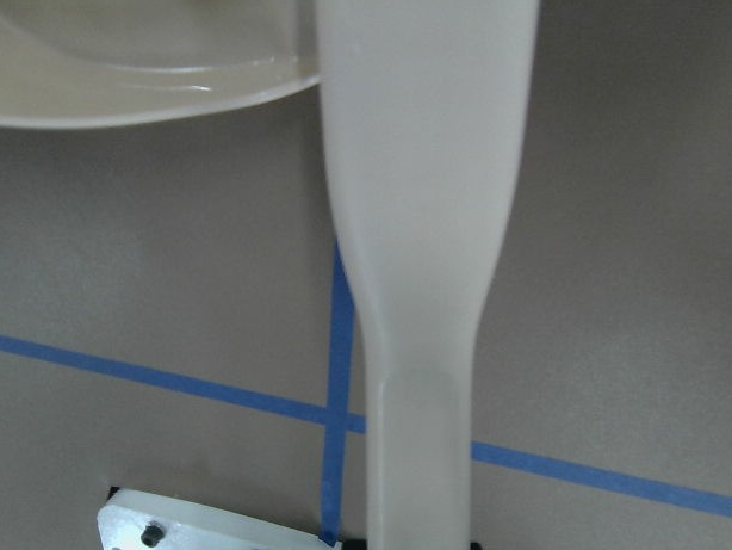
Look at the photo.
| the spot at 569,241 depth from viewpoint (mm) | 193 |
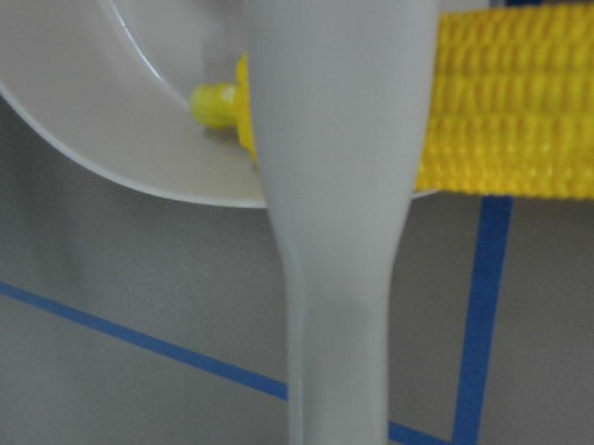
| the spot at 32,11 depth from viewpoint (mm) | 203 |
